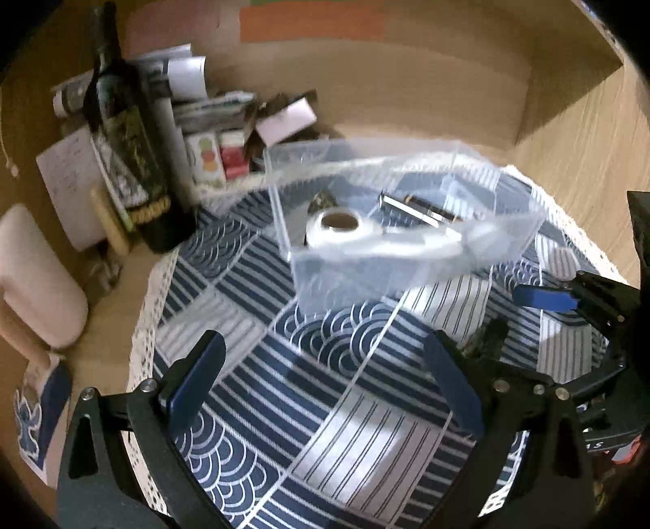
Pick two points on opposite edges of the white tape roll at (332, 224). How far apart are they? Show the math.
Actual size ≈ 5.5 cm
Opposite edges: (306, 231), (370, 219)
Size in pixels = √((370 − 306)² + (231 − 219)²) = 65 px
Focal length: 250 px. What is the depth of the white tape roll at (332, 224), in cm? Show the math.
Depth = focal length × actual size / size in pixels = 250 × 5.5 / 65 = 21.2 cm
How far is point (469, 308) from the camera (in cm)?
18.9
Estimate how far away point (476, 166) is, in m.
0.26
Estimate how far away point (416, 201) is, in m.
0.27
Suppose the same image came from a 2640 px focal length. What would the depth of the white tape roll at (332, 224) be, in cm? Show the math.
Depth = focal length × actual size / size in pixels = 2640 × 5.5 / 65 = 223.4 cm
